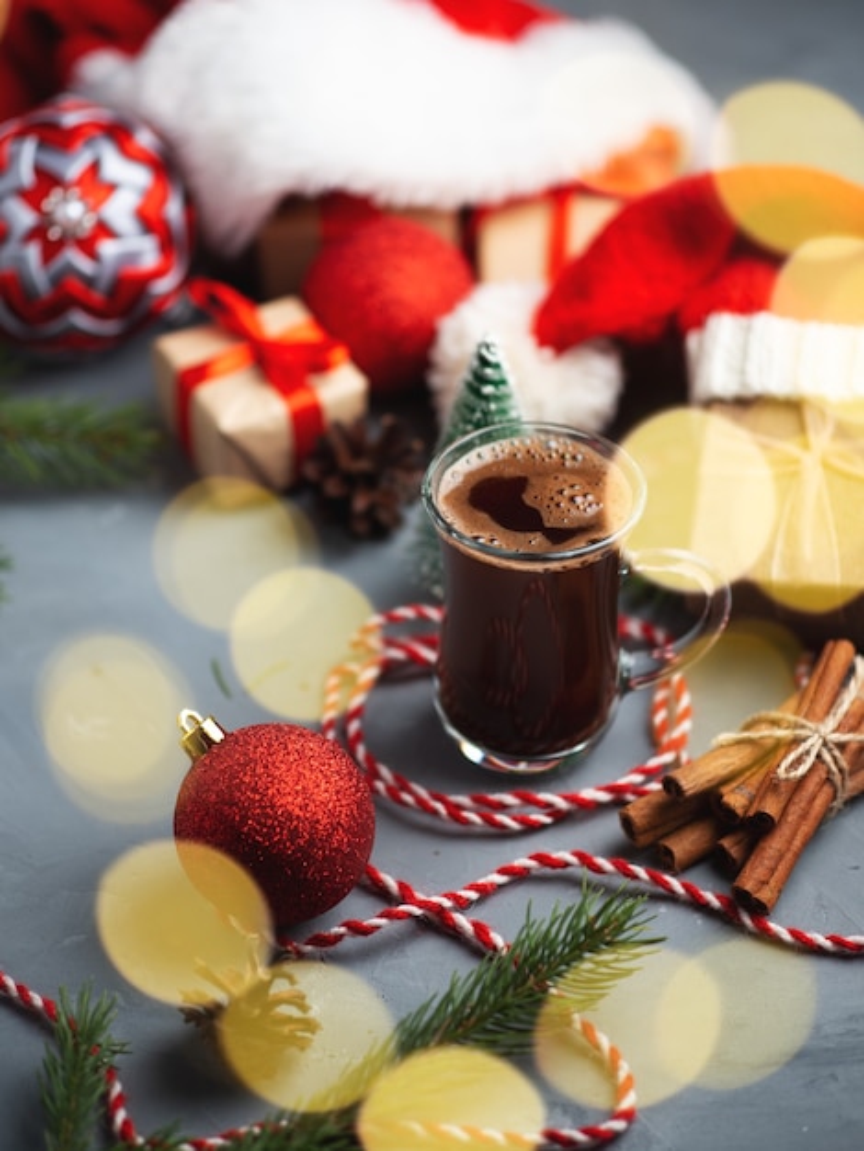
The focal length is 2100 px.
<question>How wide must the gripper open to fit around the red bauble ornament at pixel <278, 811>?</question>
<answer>Best guess: 6.5cm.</answer>
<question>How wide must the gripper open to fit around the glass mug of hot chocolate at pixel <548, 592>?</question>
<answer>Best guess: 9.9cm.</answer>
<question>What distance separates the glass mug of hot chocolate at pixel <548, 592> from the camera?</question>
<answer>The depth is 71.2cm.</answer>
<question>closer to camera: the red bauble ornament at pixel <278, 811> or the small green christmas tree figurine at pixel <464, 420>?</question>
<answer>Should be the red bauble ornament.</answer>
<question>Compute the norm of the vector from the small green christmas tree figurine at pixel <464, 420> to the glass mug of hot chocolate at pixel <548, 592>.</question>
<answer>About 12.7cm.</answer>
